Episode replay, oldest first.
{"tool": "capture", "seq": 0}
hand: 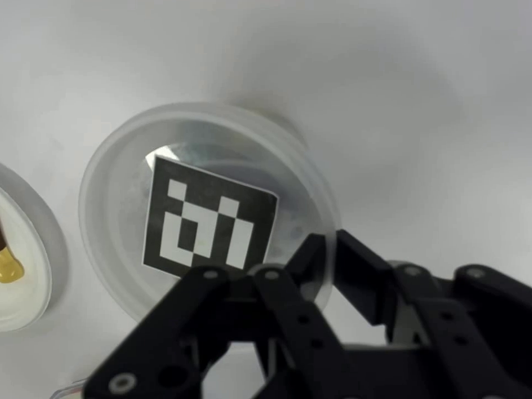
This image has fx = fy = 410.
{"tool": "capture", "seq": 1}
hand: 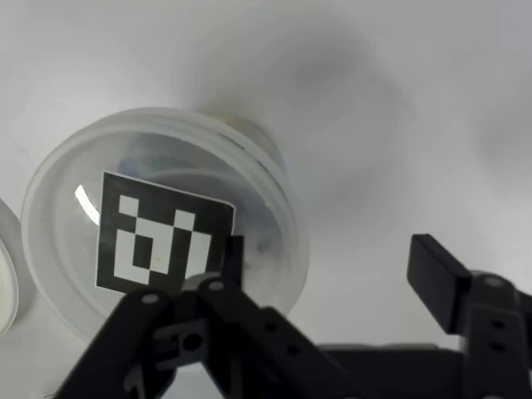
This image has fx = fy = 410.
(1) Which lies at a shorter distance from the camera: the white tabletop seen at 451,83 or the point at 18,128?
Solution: white tabletop seen at 451,83
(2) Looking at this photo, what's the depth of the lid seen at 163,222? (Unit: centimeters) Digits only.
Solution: 16.7
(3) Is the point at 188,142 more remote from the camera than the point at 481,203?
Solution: No
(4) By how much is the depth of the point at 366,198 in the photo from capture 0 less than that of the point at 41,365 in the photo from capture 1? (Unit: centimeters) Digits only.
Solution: 8.7
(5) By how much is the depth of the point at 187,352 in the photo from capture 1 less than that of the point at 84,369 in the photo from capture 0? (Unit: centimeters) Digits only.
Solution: 23.6
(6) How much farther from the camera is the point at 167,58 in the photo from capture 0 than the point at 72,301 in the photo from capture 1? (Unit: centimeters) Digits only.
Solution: 4.7
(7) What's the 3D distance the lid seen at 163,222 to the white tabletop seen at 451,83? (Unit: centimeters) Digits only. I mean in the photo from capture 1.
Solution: 15.4
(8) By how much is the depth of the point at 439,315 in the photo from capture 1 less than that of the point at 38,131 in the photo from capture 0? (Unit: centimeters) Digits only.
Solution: 12.5
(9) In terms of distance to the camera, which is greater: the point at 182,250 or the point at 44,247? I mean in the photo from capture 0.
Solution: point at 44,247
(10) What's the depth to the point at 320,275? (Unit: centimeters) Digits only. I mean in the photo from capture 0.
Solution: 12.6
